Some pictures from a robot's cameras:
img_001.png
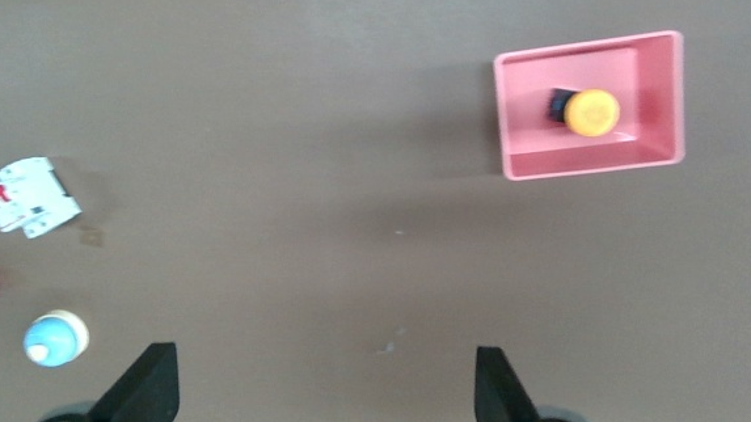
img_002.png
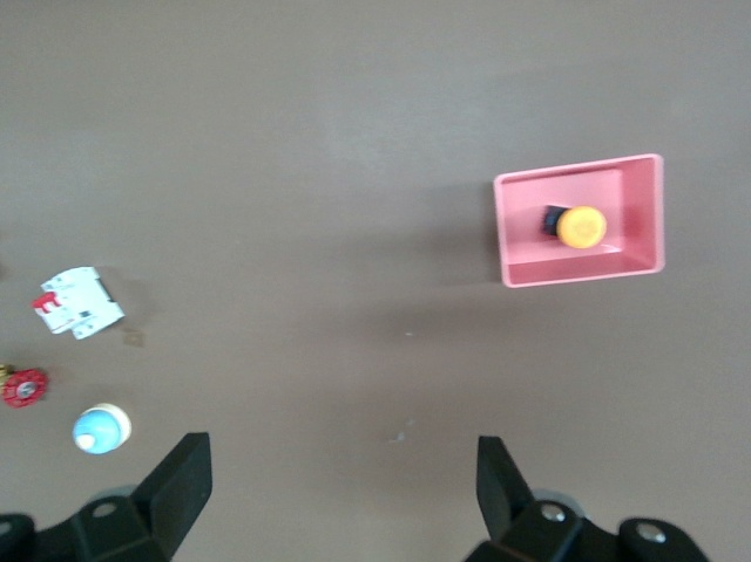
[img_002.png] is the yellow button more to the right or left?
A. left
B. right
B.
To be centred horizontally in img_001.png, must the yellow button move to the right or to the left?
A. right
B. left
B.
